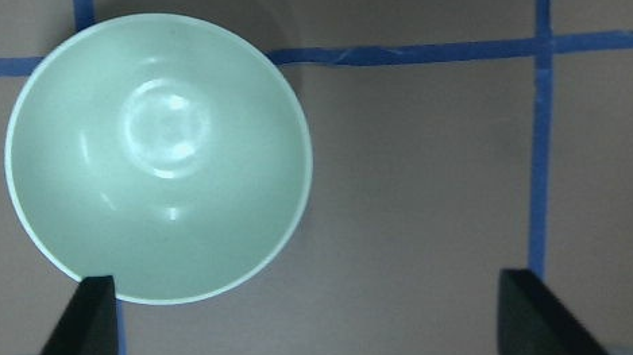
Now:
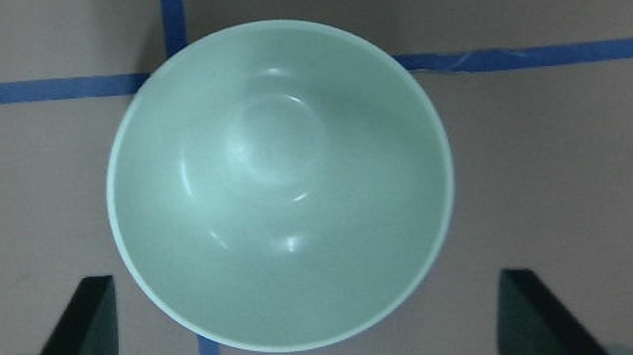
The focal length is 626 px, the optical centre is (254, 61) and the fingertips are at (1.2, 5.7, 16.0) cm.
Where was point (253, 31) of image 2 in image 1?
[140, 22]
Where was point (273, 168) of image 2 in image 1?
[166, 145]
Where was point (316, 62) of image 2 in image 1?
[201, 54]
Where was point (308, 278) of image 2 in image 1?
[191, 242]
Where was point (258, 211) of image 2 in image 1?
[150, 182]
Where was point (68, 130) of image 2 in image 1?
out of view
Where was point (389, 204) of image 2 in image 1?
[256, 179]
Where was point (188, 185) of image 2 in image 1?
[87, 157]
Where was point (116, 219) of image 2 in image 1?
[13, 183]
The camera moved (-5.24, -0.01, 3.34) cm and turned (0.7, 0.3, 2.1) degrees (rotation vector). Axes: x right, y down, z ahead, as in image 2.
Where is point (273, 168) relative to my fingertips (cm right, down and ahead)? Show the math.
Match in image 1: (166, 145)
Lens distortion: small
With the camera's turn undone = (166, 145) rotated by (-0.7, -0.3, -2.1) degrees = (166, 156)
Shift in x = 166 - 273 = -107 px
Pixels from centre = 166 - 254 = -88 px
Depth = (focal length · move right - pixels from centre · move ahead) / shift = (626 · (-5.24) - (-88) · 3.34) / (-107) = (-3280.24 - (-293.92)) / (-107) = -2986.32 / (-107) = 27.9 cm
Right of the camera = (x - centre x) · depth / focal length = (273 - 254) · 27.9 / 626 = 0.8 cm
Down from the camera = (y - centre y) · depth / focal length = (168 - 61) · 27.9 / 626 = 4.8 cm
From the fingertips = (right, down, depth) - fingertips = (0.8, 4.8, 27.9) - (1.2, 5.7, 16.0) = (-0.4, -0.9, 11.9) cm
Between the fingers? no
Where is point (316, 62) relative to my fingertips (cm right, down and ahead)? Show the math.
Match in image 1: (201, 54)
Lens distortion: small
With the camera's turn undone = (201, 54) rotated by (-0.7, -0.3, -2.1) degrees = (198, 64)
Shift in x = 198 - 316 = -118 px
Pixels from centre = 198 - 254 = -56 px
Depth = (focal length · move right - pixels from centre · move ahead) / shift = (626 · (-5.24) - (-56) · 3.34) / (-118) = (-3280.24 - (-187.04)) / (-118) = -3093.2 / (-118) = 26.2 cm
Right of the camera = (x - centre x) · depth / focal length = (316 - 254) · 26.2 / 626 = 2.6 cm
Down from the camera = (y - centre y) · depth / focal length = (62 - 61) · 26.2 / 626 = 0.0 cm
From the fingertips = (right, down, depth) - fingertips = (2.6, 0.0, 26.2) - (1.2, 5.7, 16.0) = (1.4, -5.7, 10.2) cm
Between the fingers? no
